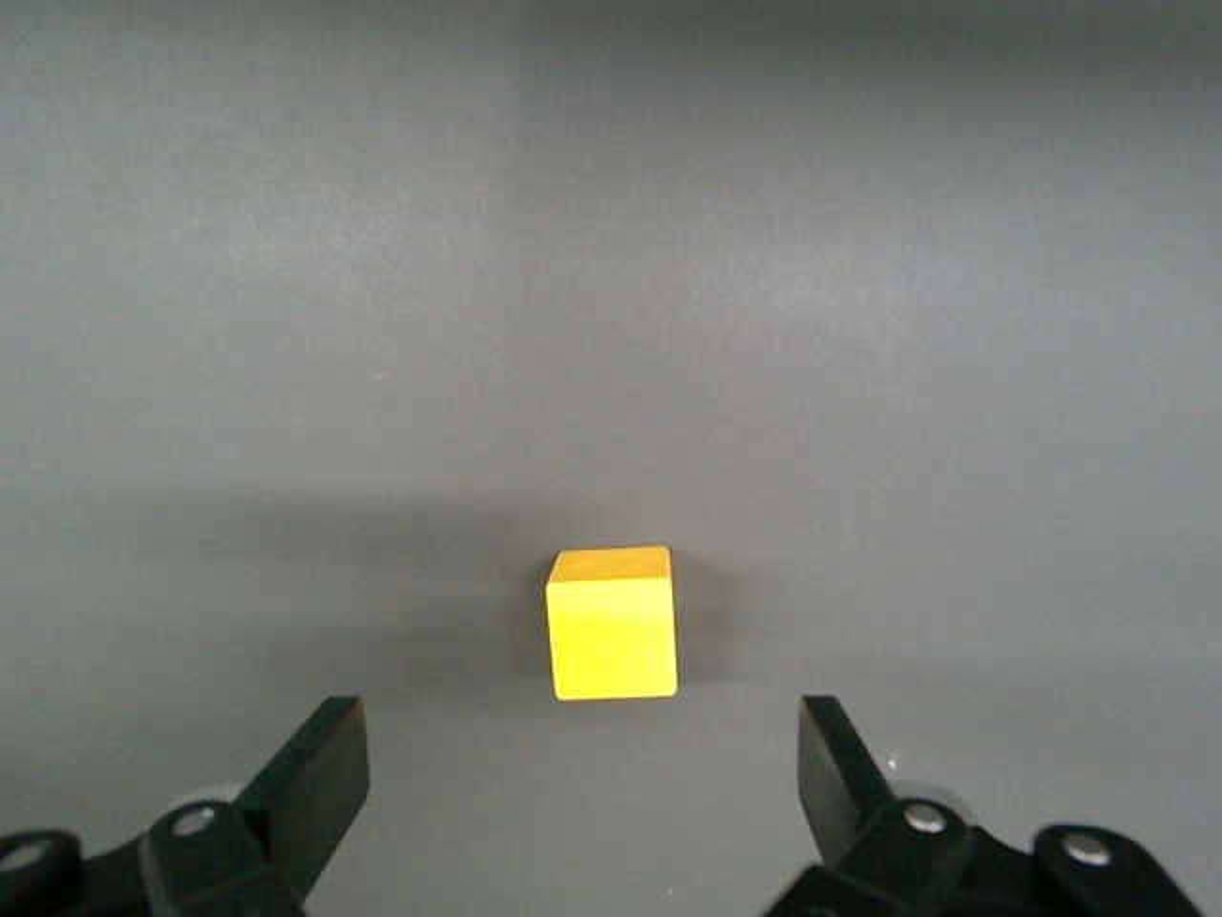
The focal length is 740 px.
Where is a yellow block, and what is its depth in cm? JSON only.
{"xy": [608, 597], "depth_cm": 28.9}
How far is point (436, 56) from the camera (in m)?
0.313
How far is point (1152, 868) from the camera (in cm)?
9.3
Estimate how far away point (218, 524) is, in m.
0.345
